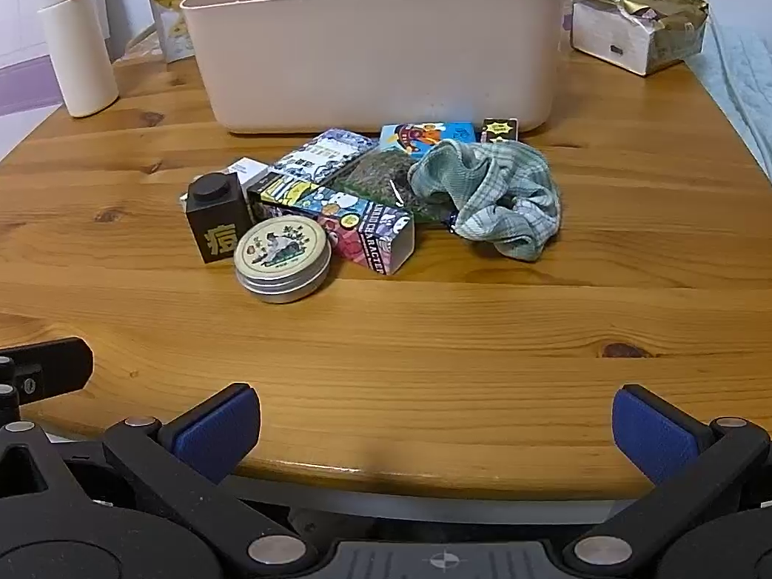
Operator: Which lies at the greater depth: the white bottle at <68, 16> or the round tin at <282, 260>?
Robot: The white bottle is deeper.
Operator: How wide does the green cloth at <504, 193> measure?
Robot: Close to 0.089 m.
Operator: How far is the green cloth at <504, 193> away from the white bottle at <68, 16>?
Robot: About 0.492 m apart.
Operator: What's the distance to the green cloth at <504, 193> from the camera position?
Robot: 0.295 m.
Operator: Please tell me the depth of the dark brown cube box at <216, 206> as seen from the camera.
Robot: Roughly 0.295 m from the viewpoint.
